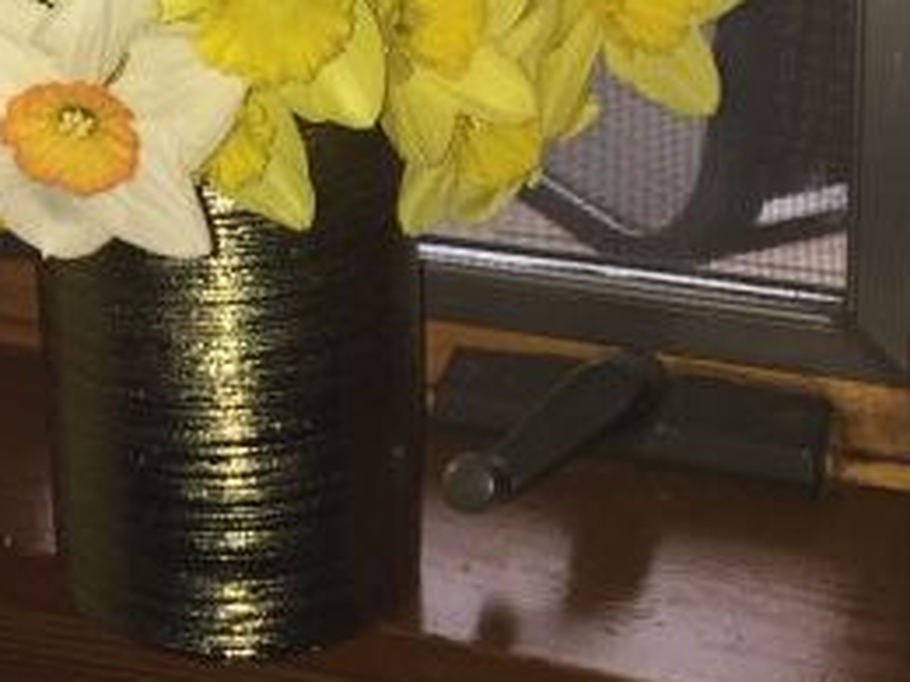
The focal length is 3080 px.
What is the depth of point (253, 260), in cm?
81.6
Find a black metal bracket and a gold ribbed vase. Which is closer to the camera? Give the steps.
Black metal bracket: at (621, 421), depth ≈ 93.6 cm
Gold ribbed vase: at (246, 421), depth ≈ 82.9 cm
Depths: 82.9 < 93.6
Closer to the camera: gold ribbed vase
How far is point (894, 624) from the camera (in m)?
0.887
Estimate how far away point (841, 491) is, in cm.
96.2
